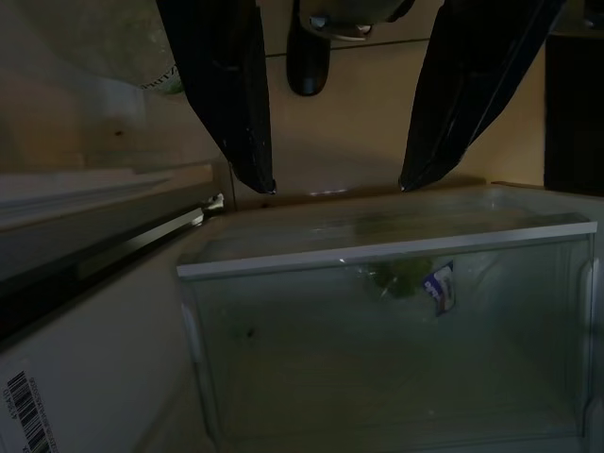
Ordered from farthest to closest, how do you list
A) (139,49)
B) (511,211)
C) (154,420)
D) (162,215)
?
(511,211) > (162,215) > (154,420) > (139,49)

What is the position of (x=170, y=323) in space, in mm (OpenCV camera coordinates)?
(-138, 94, 389)

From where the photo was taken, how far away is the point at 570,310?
44.4 cm

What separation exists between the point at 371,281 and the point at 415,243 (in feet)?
0.728

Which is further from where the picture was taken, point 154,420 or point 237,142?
point 154,420

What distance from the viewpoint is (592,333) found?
42.3 cm

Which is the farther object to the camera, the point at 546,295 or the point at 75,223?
the point at 546,295

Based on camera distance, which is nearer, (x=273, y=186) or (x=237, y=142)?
(x=237, y=142)

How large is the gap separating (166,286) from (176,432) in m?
0.143

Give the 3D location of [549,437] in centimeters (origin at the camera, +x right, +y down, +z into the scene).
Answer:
(30.7, 25.3, 45.8)

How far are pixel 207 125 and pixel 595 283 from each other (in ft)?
1.602

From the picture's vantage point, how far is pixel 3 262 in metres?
0.182

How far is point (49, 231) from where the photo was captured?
0.213 metres

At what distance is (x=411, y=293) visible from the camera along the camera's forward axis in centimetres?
60.3

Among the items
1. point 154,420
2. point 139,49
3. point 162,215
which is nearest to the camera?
point 139,49

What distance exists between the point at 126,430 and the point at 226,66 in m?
0.289

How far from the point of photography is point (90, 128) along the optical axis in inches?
12.19

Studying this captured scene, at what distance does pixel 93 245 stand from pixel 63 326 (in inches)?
2.45

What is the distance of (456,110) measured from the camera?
0.073 m

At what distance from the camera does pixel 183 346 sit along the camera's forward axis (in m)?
0.414

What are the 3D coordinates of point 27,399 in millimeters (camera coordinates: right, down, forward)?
(-138, 84, 186)

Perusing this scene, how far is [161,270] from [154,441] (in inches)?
6.24

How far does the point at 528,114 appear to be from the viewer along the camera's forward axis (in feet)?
2.226
